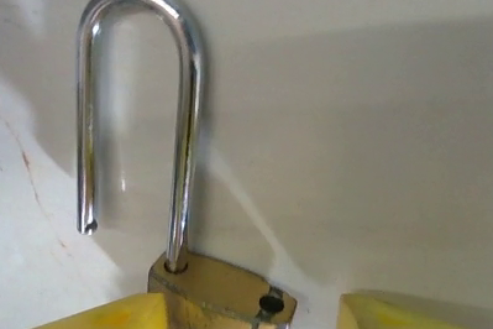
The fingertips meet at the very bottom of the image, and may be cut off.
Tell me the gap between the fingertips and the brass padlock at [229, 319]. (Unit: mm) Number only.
6
